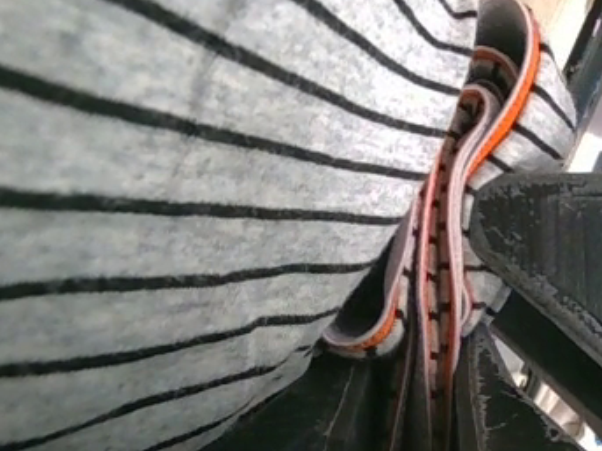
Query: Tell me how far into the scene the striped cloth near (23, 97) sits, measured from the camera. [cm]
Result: 5.6 centimeters
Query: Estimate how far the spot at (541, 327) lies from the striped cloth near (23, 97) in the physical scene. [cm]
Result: 12.4 centimeters
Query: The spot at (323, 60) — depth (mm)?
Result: 85 millimeters
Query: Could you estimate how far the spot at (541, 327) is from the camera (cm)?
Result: 15.5 centimeters
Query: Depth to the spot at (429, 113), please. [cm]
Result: 11.1 centimeters
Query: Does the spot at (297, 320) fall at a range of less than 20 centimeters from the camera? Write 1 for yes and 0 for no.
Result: 1
